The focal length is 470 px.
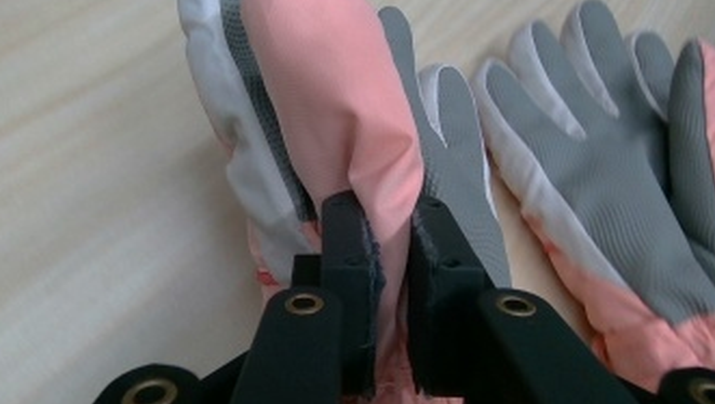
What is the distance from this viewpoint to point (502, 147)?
18.6 centimetres

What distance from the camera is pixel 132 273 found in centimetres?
15.4

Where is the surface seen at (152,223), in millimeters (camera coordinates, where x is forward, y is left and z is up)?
(164, 73, -8)

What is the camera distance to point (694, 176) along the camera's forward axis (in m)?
0.181

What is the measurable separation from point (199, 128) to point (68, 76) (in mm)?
57

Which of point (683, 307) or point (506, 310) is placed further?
point (683, 307)

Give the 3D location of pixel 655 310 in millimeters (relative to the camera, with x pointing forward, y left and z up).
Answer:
(158, -99, -36)

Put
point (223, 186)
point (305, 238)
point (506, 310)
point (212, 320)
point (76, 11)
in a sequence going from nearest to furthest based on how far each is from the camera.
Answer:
point (506, 310)
point (305, 238)
point (212, 320)
point (223, 186)
point (76, 11)

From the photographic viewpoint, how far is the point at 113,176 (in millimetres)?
168

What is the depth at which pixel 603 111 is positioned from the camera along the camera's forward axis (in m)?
0.201

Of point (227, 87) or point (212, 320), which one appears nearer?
point (227, 87)

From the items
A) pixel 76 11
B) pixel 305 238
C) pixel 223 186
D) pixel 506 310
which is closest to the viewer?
pixel 506 310

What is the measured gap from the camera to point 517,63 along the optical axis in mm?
204

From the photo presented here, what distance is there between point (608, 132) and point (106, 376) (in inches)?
7.92

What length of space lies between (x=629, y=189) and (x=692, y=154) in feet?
0.098

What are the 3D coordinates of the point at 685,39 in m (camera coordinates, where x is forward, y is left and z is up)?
(0.294, -0.202, 0.100)

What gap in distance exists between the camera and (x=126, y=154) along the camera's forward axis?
17.3cm

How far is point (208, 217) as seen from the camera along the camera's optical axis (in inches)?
6.68

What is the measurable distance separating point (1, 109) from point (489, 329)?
7.52 inches

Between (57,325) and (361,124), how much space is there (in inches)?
4.65

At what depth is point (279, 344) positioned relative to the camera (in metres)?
0.062

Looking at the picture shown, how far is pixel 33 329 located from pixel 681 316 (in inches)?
8.16

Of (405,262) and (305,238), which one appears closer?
(405,262)
